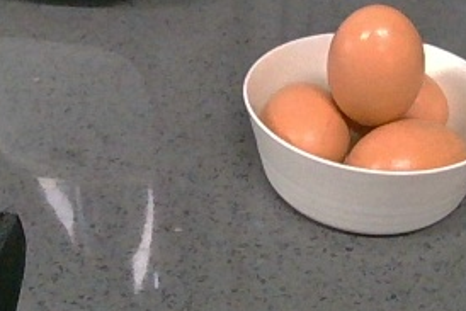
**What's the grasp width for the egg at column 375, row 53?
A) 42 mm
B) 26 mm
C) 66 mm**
A

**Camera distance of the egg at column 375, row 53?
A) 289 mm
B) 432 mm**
A

